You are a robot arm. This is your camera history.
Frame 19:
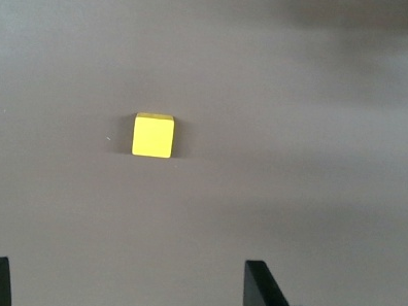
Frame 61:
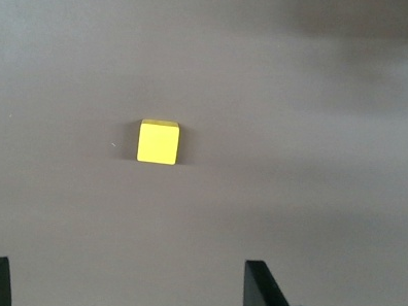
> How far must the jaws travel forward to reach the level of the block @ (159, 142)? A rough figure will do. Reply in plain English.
35 centimetres in the pointing direction.
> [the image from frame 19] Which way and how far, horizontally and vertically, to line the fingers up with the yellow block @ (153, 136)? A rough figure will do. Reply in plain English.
Slide 1 centimetre to the right and 1 centimetre up.
